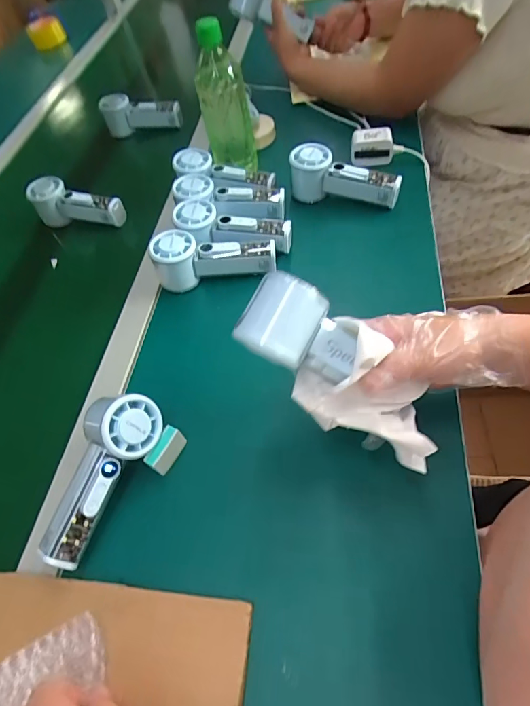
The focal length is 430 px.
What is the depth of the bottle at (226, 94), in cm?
60.6
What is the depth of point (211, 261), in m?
0.519
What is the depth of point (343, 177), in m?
0.575
